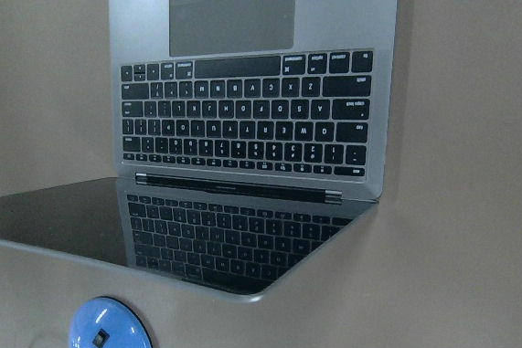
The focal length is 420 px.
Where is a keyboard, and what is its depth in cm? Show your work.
Location: (289, 113)
Opposite edges: (247, 58), (247, 173)
Size in the image = 173 - 58 = 115 px
Real size ≈ 10.3 cm
Distance from the camera = focal length × real size / size in the image = 420 × 10.3 / 115 = 37.6 cm
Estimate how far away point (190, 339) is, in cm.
47.5
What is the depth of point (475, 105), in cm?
31.1
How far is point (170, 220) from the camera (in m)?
0.29
